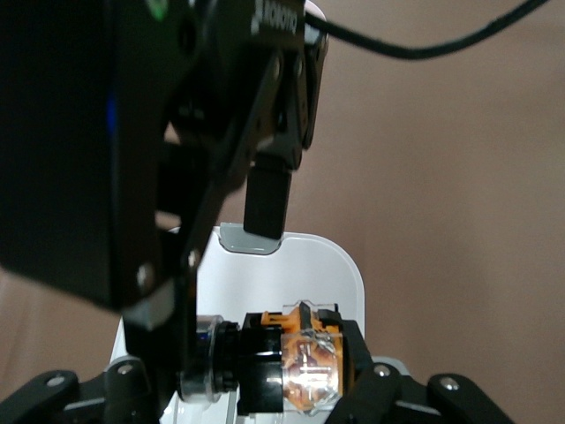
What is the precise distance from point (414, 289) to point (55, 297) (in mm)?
515

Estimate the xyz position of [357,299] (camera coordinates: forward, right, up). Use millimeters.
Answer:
(335, 71, -82)

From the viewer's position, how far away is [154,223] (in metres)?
0.082

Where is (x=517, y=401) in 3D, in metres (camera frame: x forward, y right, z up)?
(0.433, 0.296, -0.237)

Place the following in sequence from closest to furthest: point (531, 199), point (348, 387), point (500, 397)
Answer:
point (348, 387) → point (500, 397) → point (531, 199)

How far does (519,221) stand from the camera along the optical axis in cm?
50.8

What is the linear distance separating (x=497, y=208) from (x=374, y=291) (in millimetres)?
233

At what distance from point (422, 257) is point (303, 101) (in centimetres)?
40.6

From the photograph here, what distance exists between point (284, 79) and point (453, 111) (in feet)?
1.760

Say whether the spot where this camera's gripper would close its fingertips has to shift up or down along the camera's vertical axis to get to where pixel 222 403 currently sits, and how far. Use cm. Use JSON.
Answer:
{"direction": "down", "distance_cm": 10.5}

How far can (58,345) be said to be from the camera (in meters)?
0.468

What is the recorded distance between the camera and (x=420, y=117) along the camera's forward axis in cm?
57.3

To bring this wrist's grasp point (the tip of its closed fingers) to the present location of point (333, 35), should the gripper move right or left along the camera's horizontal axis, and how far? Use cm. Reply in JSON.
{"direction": "right", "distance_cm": 3.3}

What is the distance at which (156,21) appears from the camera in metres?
0.069

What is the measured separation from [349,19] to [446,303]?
536 mm

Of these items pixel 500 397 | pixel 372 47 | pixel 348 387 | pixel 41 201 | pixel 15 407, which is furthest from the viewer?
pixel 500 397

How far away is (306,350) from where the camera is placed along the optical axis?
132 millimetres

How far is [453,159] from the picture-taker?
54.5 cm

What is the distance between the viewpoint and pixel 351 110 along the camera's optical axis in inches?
22.87

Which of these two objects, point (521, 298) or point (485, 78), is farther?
point (485, 78)

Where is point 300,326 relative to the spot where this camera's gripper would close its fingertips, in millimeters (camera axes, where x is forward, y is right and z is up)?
(-25, 17, 17)

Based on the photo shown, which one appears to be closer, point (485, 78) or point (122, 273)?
point (122, 273)

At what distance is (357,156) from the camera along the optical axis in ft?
1.810

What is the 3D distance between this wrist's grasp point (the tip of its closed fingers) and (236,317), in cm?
17.1

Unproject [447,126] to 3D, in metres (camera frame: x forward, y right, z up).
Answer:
(0.565, 0.269, 0.148)

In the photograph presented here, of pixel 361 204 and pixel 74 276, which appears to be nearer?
pixel 74 276

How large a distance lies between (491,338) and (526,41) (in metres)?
0.536
